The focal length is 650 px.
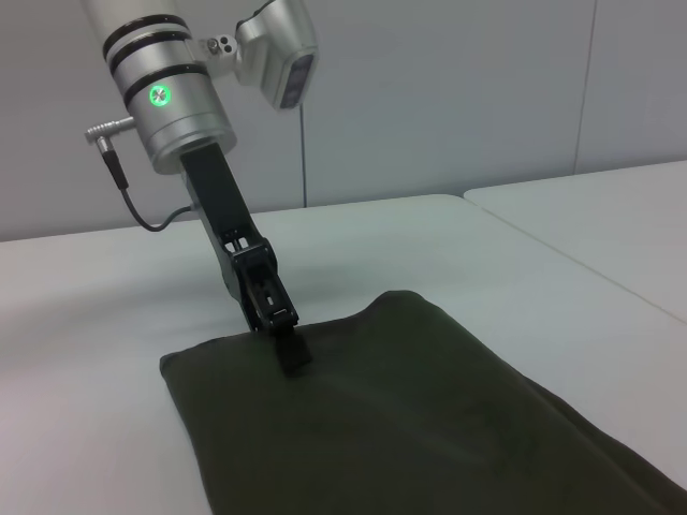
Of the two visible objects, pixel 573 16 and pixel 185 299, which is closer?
pixel 185 299

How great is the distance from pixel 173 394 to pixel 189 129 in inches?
6.77

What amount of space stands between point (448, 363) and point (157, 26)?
0.29 m

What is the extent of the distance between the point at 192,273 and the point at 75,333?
5.15 inches

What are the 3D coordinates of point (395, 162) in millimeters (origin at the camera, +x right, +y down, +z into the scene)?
(58, -122, 822)

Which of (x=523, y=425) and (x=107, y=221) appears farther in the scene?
(x=107, y=221)

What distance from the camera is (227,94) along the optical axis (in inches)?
28.65

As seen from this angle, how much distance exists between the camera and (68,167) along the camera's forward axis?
2.292ft

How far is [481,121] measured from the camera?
2.748ft

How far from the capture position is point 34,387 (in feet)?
1.47

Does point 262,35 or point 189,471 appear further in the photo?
point 262,35

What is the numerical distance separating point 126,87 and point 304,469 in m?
0.26

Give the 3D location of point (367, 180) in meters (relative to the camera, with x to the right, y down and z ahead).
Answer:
(0.022, -0.099, 0.821)

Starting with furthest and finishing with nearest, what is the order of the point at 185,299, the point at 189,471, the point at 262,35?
1. the point at 185,299
2. the point at 262,35
3. the point at 189,471

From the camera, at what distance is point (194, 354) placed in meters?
0.47

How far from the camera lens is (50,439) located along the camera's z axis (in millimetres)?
398

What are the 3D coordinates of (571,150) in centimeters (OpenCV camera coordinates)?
(30.4, -14.9, 89.8)

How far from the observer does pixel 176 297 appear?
0.57 m

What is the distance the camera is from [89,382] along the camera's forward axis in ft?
1.49

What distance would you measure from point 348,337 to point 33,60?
433mm

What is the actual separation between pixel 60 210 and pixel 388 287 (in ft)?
1.25

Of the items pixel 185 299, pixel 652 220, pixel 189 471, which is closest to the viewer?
pixel 189 471

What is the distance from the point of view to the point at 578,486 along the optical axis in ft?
1.12
